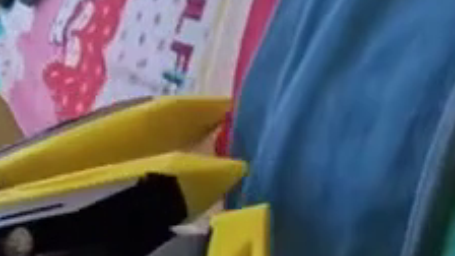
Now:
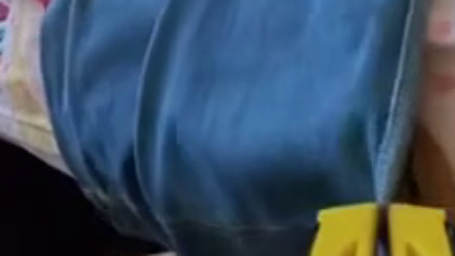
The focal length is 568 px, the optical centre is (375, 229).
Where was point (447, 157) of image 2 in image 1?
out of view
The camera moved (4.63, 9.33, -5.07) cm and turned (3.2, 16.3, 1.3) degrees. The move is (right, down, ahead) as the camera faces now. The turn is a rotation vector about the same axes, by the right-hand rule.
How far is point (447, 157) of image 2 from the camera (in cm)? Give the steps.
Same point in image 1: out of view, so can't triangulate
Depth by eye ≈ 19.4 cm
